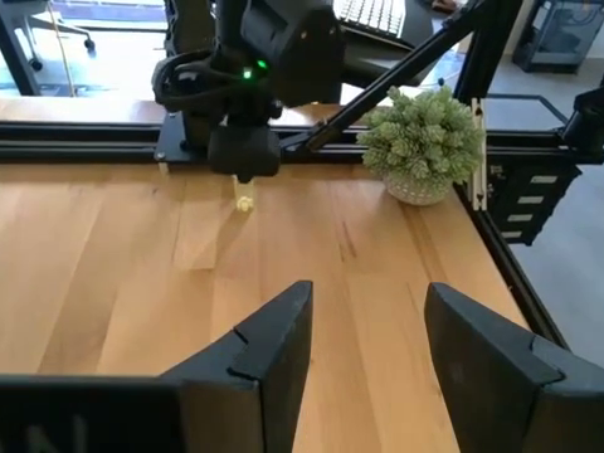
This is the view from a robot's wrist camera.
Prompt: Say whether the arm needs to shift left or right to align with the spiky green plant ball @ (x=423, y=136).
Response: Right, judging by the image.

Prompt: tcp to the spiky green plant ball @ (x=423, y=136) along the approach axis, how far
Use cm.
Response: Approximately 39.7 centimeters.

